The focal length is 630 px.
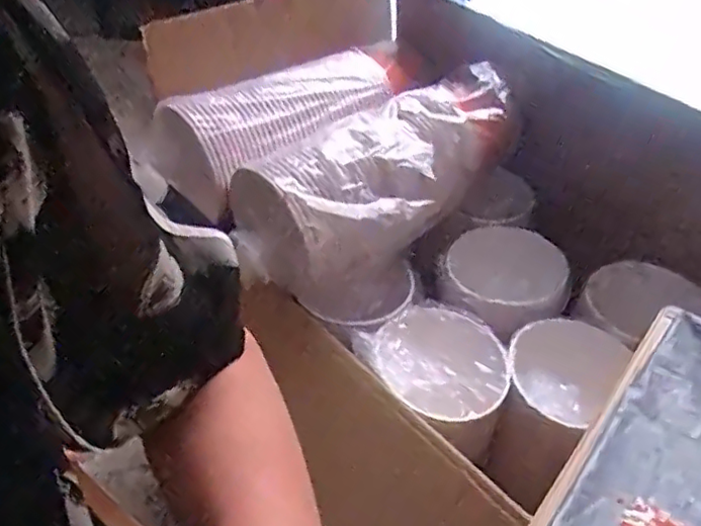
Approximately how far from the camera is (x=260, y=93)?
2.755 ft

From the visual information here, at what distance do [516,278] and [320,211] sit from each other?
0.300 meters

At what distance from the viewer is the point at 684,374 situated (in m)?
0.493

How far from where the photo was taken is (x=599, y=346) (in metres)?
0.798

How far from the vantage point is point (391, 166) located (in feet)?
2.518

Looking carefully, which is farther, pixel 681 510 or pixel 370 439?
pixel 370 439

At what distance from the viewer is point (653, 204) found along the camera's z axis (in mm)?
1111

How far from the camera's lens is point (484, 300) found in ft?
2.771

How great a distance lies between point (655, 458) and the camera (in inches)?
17.45

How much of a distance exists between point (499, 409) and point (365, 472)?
167mm

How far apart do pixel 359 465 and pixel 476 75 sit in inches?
21.26

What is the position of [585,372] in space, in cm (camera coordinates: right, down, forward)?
(29.7, 13.9, 80.0)

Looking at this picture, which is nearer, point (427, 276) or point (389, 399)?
point (389, 399)

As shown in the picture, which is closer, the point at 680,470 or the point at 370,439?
the point at 680,470

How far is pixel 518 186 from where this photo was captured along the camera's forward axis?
1.085 metres

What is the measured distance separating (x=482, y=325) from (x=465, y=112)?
10.86 inches

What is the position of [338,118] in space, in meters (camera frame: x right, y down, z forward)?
(-0.015, -0.181, 0.793)

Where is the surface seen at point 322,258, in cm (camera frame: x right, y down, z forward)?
(-3.2, -0.5, 70.7)

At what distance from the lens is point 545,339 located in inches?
32.52

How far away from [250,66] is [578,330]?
575 mm

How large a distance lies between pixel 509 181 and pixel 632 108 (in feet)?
0.803

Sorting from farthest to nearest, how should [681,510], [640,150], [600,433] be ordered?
[640,150] → [600,433] → [681,510]

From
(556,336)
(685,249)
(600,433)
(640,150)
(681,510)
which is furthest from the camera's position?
(685,249)
